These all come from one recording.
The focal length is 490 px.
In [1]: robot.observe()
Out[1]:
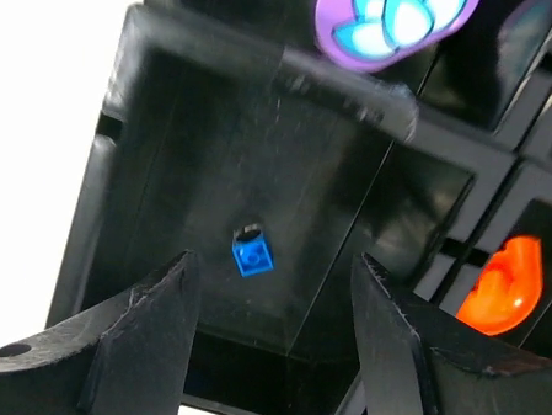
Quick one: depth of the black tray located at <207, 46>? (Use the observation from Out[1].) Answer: 12.9 cm
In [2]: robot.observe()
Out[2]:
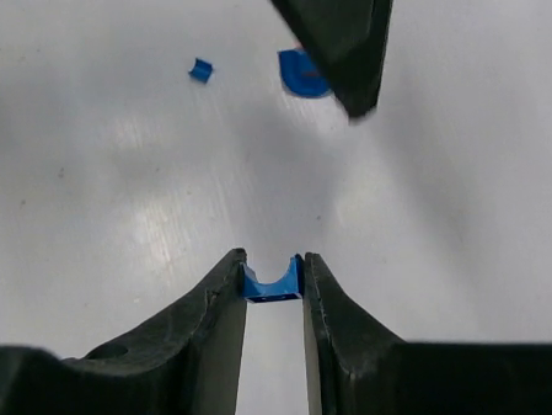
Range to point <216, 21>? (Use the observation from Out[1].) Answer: 13.3 cm
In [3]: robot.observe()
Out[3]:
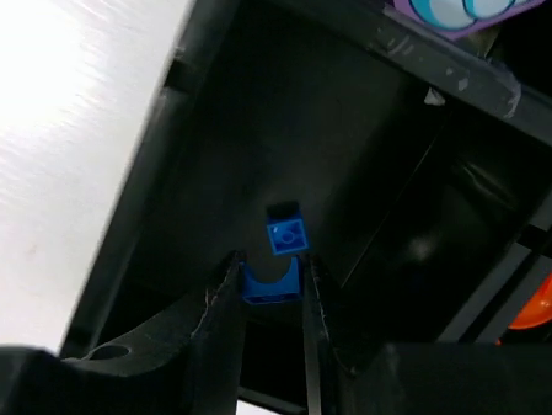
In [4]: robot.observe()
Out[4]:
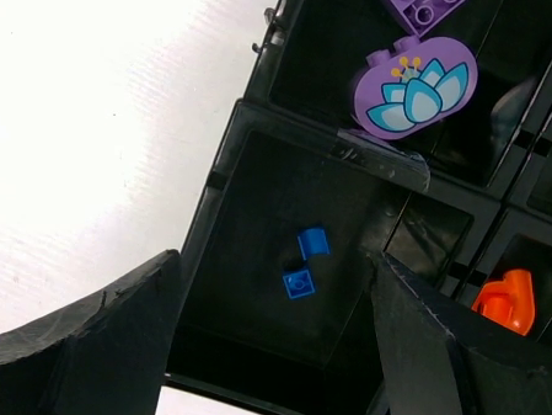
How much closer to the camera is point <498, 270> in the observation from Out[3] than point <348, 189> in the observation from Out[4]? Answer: 13.3 cm
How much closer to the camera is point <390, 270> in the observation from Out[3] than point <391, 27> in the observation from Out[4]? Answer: 4.6 cm
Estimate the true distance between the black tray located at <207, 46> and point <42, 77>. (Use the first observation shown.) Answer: 11.8 cm
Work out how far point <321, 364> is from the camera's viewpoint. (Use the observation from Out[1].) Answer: 23.8 cm
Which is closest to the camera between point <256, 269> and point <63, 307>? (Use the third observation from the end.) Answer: point <256, 269>
